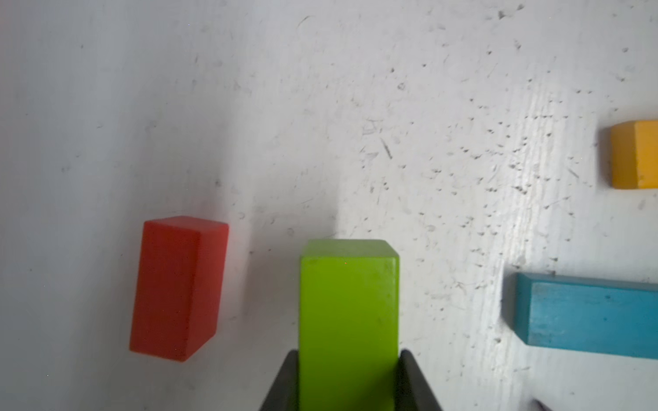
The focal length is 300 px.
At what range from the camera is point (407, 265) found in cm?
15.6

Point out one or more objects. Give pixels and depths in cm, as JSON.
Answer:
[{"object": "short red brick", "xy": [179, 288], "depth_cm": 14.4}, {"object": "short green brick", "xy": [349, 300], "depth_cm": 8.6}]

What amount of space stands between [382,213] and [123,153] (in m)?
0.15

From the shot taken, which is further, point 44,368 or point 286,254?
point 44,368

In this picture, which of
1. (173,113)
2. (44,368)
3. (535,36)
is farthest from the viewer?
(44,368)

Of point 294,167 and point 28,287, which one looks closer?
point 294,167

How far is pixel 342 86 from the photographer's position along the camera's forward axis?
158mm

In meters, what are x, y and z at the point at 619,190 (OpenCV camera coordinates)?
(0.145, -0.007, 0.137)

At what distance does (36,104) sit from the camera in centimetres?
18.8

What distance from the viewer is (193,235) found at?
14.3 cm

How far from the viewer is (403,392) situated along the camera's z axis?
3.26 inches

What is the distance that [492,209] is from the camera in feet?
0.48

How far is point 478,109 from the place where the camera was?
14.7 cm

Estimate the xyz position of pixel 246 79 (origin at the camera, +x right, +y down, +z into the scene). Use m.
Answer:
(-0.045, -0.066, 0.166)

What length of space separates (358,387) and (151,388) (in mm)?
156

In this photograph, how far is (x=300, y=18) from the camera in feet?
0.53

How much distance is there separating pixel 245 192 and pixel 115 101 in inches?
3.67

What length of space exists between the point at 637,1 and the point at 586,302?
14.0 centimetres
